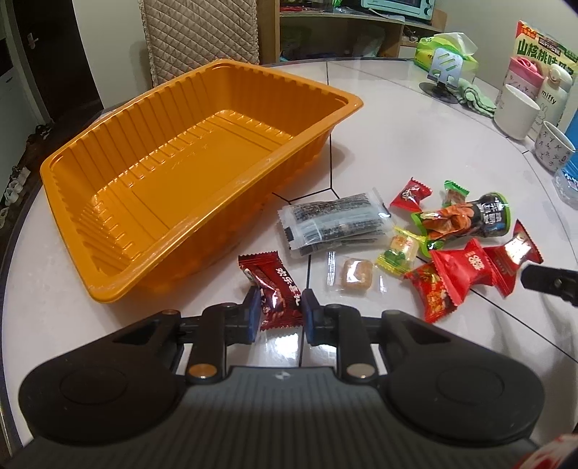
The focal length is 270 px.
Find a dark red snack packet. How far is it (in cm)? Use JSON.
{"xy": [263, 269], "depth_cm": 16.2}
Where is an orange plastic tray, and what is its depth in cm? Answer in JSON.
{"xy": [155, 189], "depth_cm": 25.2}
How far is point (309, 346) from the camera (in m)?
0.169
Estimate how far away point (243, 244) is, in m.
0.217
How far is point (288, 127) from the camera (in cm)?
29.9
